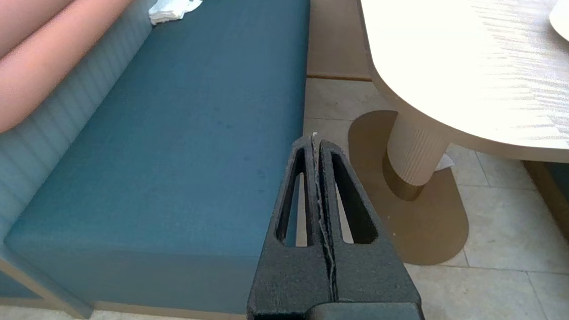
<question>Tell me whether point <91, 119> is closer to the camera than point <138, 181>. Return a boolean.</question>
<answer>False</answer>
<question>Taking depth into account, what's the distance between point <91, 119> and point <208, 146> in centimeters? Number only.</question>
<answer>31.0</answer>
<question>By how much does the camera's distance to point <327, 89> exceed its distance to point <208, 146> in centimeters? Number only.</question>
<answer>101.1</answer>
